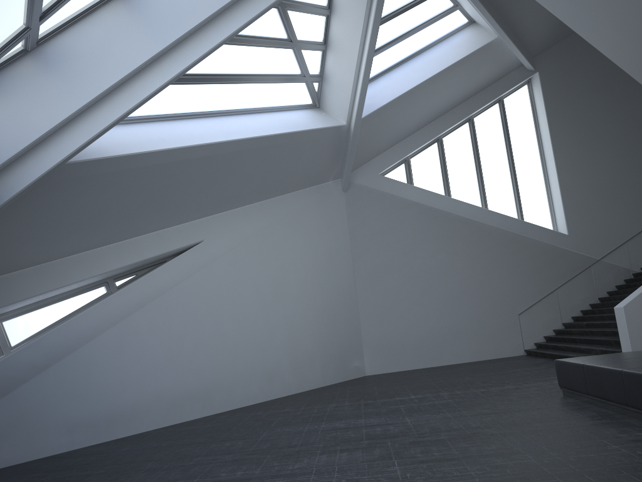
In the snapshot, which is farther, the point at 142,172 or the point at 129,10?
the point at 142,172

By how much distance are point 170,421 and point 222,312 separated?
8.31ft

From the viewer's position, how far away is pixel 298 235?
48.7 ft

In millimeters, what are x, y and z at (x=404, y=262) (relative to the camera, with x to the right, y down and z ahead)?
(2573, 670, 17218)

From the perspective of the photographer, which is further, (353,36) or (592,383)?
(353,36)

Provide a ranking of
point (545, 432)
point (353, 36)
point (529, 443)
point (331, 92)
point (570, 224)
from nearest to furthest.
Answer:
point (529, 443) → point (545, 432) → point (353, 36) → point (331, 92) → point (570, 224)

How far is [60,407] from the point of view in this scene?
28.9 feet

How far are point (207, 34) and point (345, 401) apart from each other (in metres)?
7.27

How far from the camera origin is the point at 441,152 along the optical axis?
61.5ft

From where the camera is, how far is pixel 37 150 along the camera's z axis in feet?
25.9

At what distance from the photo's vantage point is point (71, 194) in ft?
29.6

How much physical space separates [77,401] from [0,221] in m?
3.11

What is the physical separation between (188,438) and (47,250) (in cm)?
389

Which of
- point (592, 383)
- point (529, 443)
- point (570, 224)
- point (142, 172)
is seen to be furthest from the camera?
point (570, 224)

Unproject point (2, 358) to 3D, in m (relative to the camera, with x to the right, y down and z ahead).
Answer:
(-5.05, 1.85, 8.80)

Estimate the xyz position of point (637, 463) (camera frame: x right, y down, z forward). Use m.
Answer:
(2.76, 1.94, 4.85)

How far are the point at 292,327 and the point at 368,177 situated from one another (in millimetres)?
5884

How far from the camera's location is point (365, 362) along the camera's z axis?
16406mm

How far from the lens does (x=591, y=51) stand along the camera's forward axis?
66.4ft

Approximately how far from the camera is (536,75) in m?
19.7

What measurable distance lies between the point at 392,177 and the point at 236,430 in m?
11.2

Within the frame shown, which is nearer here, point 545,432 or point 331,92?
point 545,432

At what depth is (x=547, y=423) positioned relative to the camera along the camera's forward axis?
271 inches
